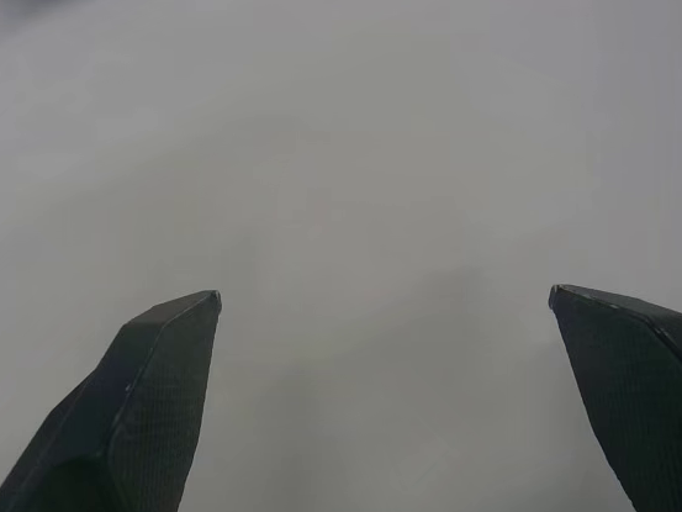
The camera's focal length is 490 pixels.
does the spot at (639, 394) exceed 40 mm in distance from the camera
Yes.
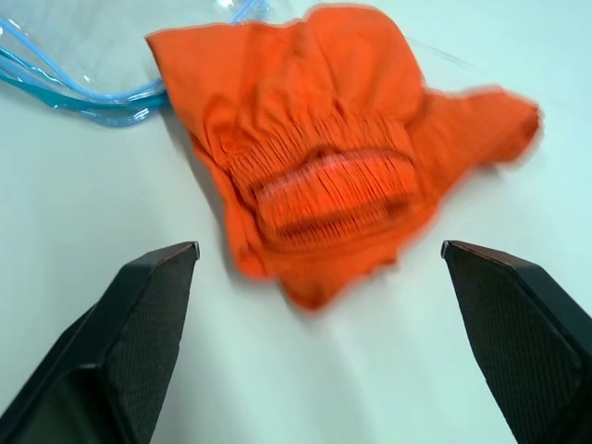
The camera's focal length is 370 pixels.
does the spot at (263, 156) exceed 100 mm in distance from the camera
Yes.
